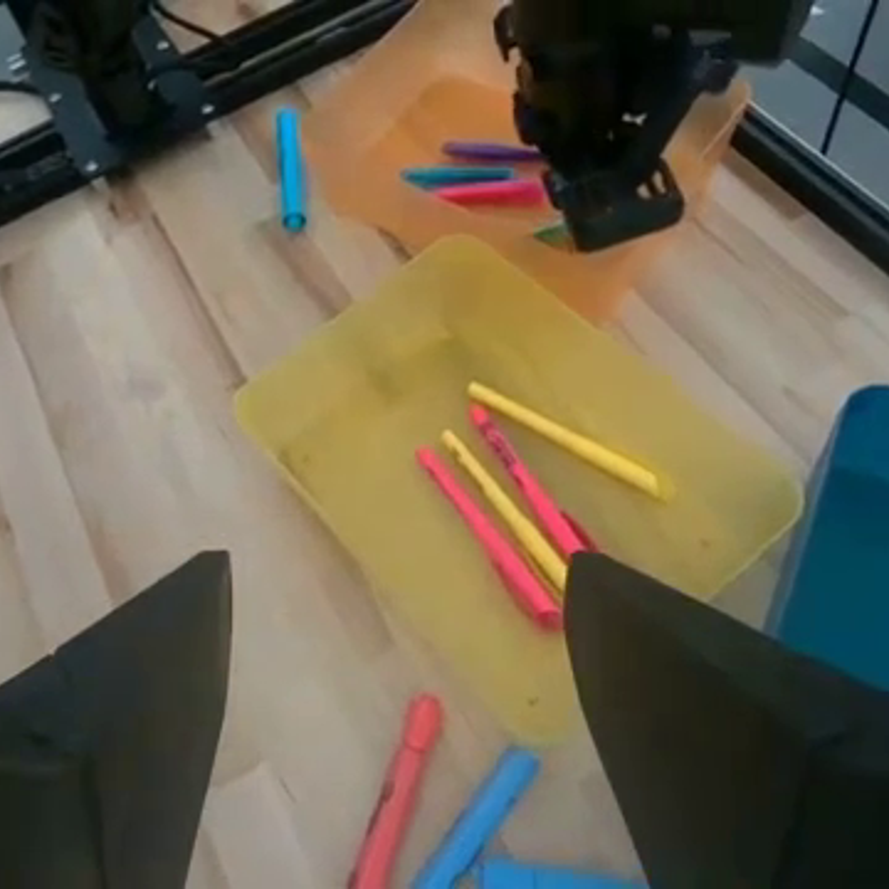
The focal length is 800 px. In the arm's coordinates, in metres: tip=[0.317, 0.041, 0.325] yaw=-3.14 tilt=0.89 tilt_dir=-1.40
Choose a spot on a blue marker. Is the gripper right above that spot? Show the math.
Blue marker: pixel (514, 774)
Spot straight below the gripper: (485, 808)
Offset right in the picture ≈ 0.015 m
Offset up in the picture ≈ 0.016 m
Picture right, in the arm's axes = (cos(yaw), sin(yaw)) = (cos(-3.14), sin(-3.14)) = (-1.000, -0.002)
Picture up, in the arm's axes = (-sin(yaw), cos(yaw)) = (0.002, -1.000)
Move = offset right × picture right + offset up × picture up = 0.015 × (-1.000, -0.002) + 0.016 × (0.002, -1.000) = (-0.015, -0.016) m
Target = tip + move = (0.317, 0.041) + (-0.015, -0.016) = (0.302, 0.025) m
Distance to move = √((-0.015)² + (-0.016)²) = 0.022 m
Lined up (within 0.02 m)? 0.022 ≥ 0.02, so no
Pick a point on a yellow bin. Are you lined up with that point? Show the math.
Yellow bin: pixel (361, 398)
Spot straight below the gripper: (485, 808)
Offset right in the picture ≈ -0.060 m
Offset up in the picture ≈ 0.251 m
Picture right, in the arm's axes = (cos(yaw), sin(yaw)) = (cos(-3.14), sin(-3.14)) = (-1.000, -0.002)
Picture up, in the arm's axes = (-sin(yaw), cos(yaw)) = (0.002, -1.000)
Move = offset right × picture right + offset up × picture up = -0.060 × (-1.000, -0.002) + 0.251 × (0.002, -1.000) = (0.061, -0.251) m
Target = tip + move = (0.317, 0.041) + (0.061, -0.251) = (0.378, -0.210) m
Distance to move = √(0.061² + (-0.251)²) = 0.258 m
Lined up (within 0.02 m)? 0.258 ≥ 0.02, so no
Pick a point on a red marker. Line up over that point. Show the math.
Red marker: pixel (421, 729)
Spot straight below the gripper: (485, 808)
Offset right in the picture ≈ -0.030 m
Offset up in the picture ≈ 0.038 m
Picture right, in the arm's axes = (cos(yaw), sin(yaw)) = (cos(-3.14), sin(-3.14)) = (-1.000, -0.002)
Picture up, in the arm's axes = (-sin(yaw), cos(yaw)) = (0.002, -1.000)
Move = offset right × picture right + offset up × picture up = -0.030 × (-1.000, -0.002) + 0.038 × (0.002, -1.000) = (0.030, -0.038) m
Target = tip + move = (0.317, 0.041) + (0.030, -0.038) = (0.347, 0.003) m
Distance to move = √(0.030² + (-0.038)²) = 0.048 m
Already lined up (within 0.02 m)? 0.048 ≥ 0.02, so no
